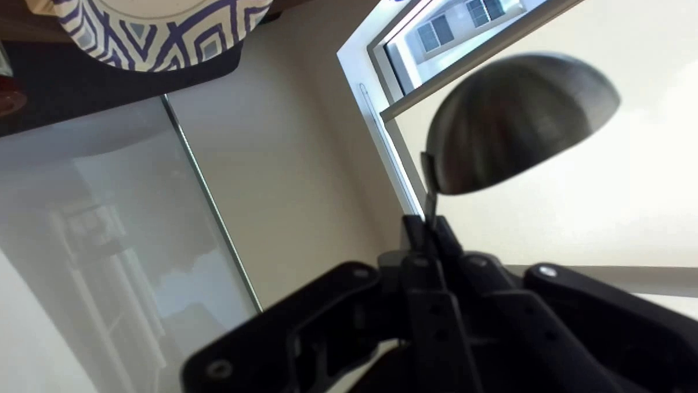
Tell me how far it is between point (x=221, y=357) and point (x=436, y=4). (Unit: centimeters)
144.0 cm
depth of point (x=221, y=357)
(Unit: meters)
0.087 m
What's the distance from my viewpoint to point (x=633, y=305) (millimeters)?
106 mm
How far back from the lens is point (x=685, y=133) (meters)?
0.772 m
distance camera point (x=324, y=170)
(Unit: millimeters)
1794 mm
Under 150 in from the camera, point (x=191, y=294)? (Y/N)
Y
